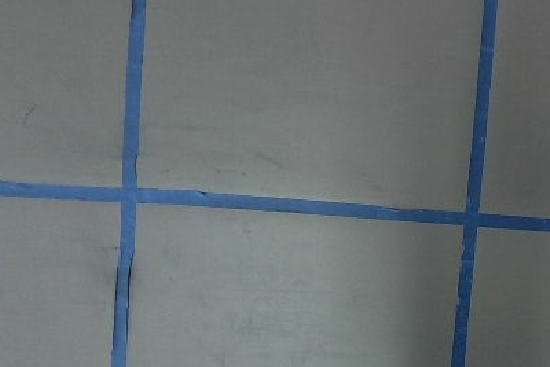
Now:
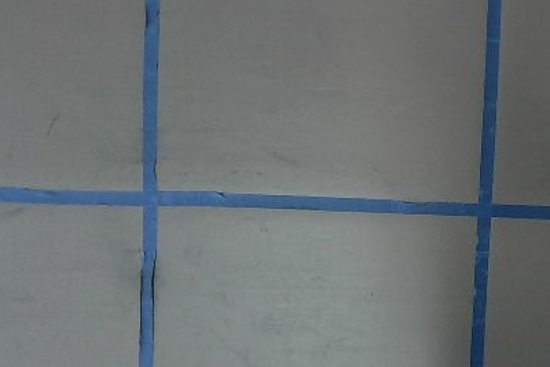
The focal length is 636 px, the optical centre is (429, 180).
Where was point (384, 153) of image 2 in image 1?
[372, 158]
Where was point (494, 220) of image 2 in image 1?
[480, 229]
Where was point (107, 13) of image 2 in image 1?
[92, 2]
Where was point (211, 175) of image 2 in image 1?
[193, 173]
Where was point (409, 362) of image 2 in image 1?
out of view
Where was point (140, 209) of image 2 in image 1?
[119, 206]
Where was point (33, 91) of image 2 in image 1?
[10, 79]
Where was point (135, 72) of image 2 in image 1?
[118, 64]
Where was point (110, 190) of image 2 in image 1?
[88, 185]
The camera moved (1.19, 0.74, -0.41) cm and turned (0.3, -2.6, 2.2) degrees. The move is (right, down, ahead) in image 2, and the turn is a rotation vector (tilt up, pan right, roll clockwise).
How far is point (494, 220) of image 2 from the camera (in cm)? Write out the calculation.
Match in image 1: (480, 229)
Lens distortion: small
Without the rotation = (480, 229) rotated by (-0.3, 2.6, -2.2) degrees = (511, 230)
Disparity in x = 511 − 494 = 17 px
Pixels from centre = 511 − 429 = 82 px
Depth = (focal length × move right − pixels from centre × move ahead) / disparity = (636 × 1.19 − 82 × (-0.41)) / 17 = (756.84 − (-33.62)) / 17 = 790.46 / 17 = 46.5 cm
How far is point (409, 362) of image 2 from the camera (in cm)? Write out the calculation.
Match in image 1: out of view, so can't triangulate
Estimated depth ≈ 46.5 cm
